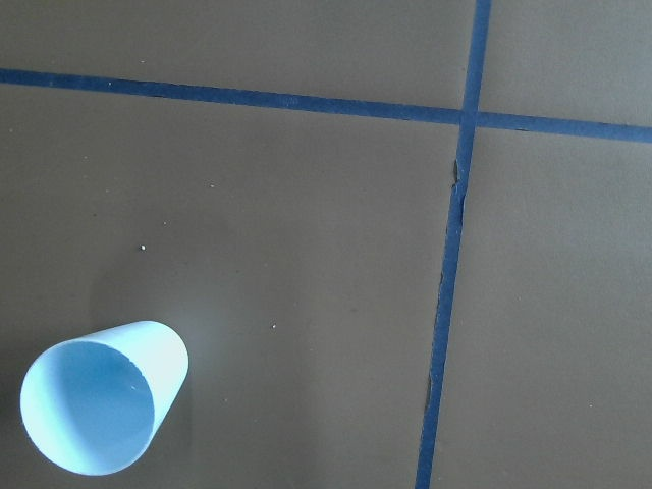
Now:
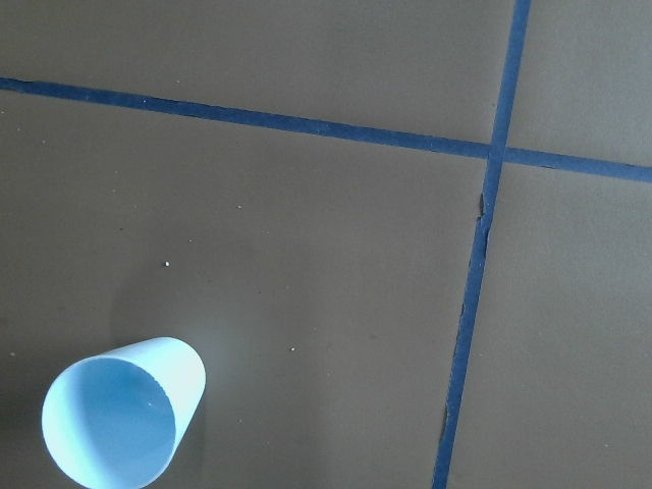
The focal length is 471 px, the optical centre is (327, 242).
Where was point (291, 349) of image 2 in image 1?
[273, 327]
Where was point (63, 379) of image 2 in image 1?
[41, 363]
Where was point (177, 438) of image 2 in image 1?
[157, 419]
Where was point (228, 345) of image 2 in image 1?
[209, 326]
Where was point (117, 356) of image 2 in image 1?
[93, 339]
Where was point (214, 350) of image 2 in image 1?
[195, 332]
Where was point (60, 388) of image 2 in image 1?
[38, 373]
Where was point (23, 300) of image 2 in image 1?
[2, 291]
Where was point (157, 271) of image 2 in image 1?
[133, 255]
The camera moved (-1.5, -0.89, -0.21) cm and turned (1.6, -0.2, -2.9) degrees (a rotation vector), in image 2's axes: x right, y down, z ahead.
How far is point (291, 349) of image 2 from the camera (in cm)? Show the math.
In image 1: (273, 327)
Lens distortion: small
Corrected for the turn = (273, 327) rotated by (-1.6, 0.2, 2.9) degrees = (270, 338)
Shift in x = 270 - 291 = -21 px
Pixels from centre = 270 - 327 = -57 px
Depth = (focal length * move right - pixels from centre * move ahead) / shift = (471 * (-1.5) - (-57) * (-0.21)) / (-21) = (-706.5 - 11.97) / (-21) = -718.47 / (-21) = 34.2 cm
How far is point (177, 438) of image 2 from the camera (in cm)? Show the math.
In image 1: (157, 419)
Lens distortion: small
Corrected for the turn = (157, 419) rotated by (-1.6, 0.2, 2.9) degrees = (148, 425)
Shift in x = 148 - 177 = -29 px
Pixels from centre = 148 - 327 = -179 px
Depth = (focal length * move right - pixels from centre * move ahead) / shift = (471 * (-1.5) - (-179) * (-0.21)) / (-29) = (-706.5 - 37.59) / (-29) = -744.09 / (-29) = 25.7 cm
